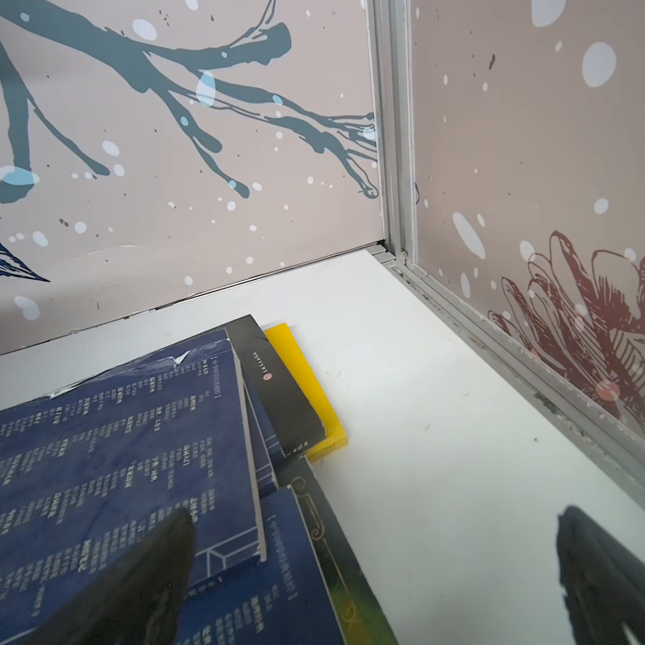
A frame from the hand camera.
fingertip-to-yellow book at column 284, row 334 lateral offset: Left by 8.8 cm.
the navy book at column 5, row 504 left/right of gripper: Left.
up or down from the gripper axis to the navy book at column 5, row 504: Down.
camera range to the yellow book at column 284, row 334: 33.6 cm.
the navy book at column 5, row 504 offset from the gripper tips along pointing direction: 4.6 cm.
